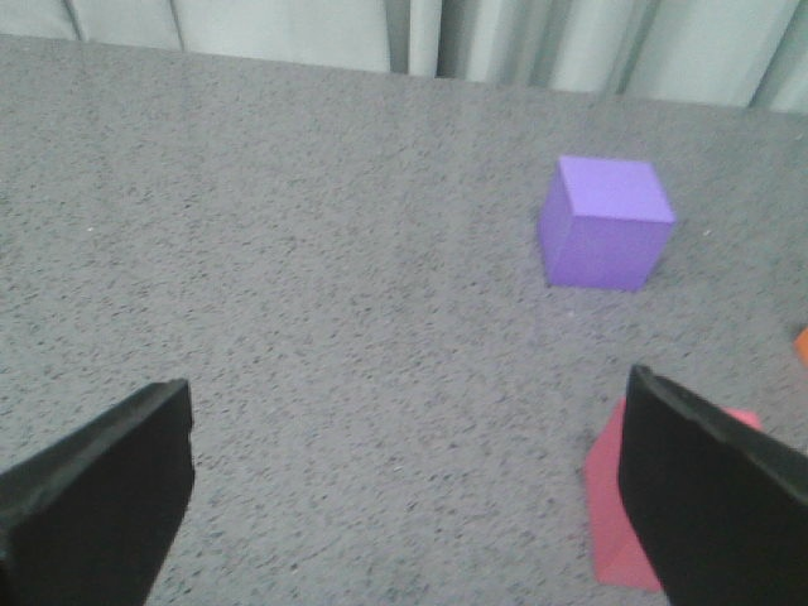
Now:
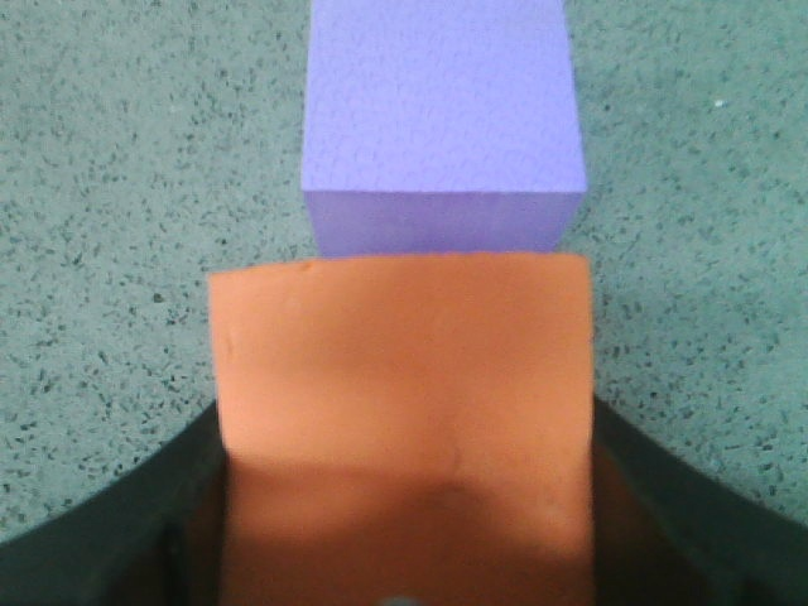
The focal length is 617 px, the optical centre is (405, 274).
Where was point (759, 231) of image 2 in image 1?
[735, 278]
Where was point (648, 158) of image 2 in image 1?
[680, 249]
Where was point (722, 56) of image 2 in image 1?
[705, 215]
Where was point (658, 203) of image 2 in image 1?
[688, 265]
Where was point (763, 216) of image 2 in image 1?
[735, 273]
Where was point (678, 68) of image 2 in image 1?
[686, 218]
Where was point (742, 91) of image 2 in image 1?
[717, 228]
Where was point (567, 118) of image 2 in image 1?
[662, 203]
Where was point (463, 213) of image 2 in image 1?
[627, 232]
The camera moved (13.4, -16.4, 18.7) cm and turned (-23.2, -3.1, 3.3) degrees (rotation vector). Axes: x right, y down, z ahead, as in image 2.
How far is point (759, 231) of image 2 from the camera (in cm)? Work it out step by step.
In image 1: (735, 278)
Lens distortion: small
With the camera's turn undone = (735, 278) rotated by (23.2, 3.1, -3.3) degrees = (805, -14)
Shift in y = -14 − 231 = -245 px
Pixels from centre = -14 − 274 = -288 px
Depth = (focal length × move down − pixels from centre × move ahead) ÷ shift = (617 × (-16.4) − (-288) × 18.7) ÷ (-245) = (-10118.8 − (-5385.6)) ÷ (-245) = -4733.2 ÷ (-245) = 19.3 cm
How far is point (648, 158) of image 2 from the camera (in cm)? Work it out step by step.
In image 1: (680, 249)
Lens distortion: small
With the camera's turn undone = (680, 249) rotated by (23.2, 3.1, -3.3) degrees = (746, -46)
Shift in y = -46 − 158 = -204 px
Pixels from centre = -46 − 274 = -320 px
Depth = (focal length × move down − pixels from centre × move ahead) ÷ shift = (617 × (-16.4) − (-320) × 18.7) ÷ (-204) = (-10118.8 − (-5984)) ÷ (-204) = -4134.8 ÷ (-204) = 20.3 cm
